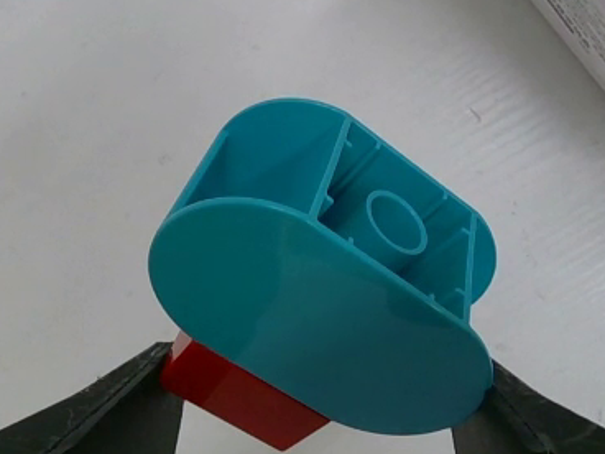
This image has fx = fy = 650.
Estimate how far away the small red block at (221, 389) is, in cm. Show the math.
Real size ≈ 3.2 cm
Endpoints: (170, 359), (303, 437)
Size in the image = sqrt((303 - 170)^2 + (437 - 359)^2) = 154 px
Distance = focal length * real size / size in the image = 650 * 3.2 / 154 = 13.5 cm
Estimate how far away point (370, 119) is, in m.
0.260
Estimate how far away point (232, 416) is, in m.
0.132
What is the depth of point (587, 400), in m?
0.249
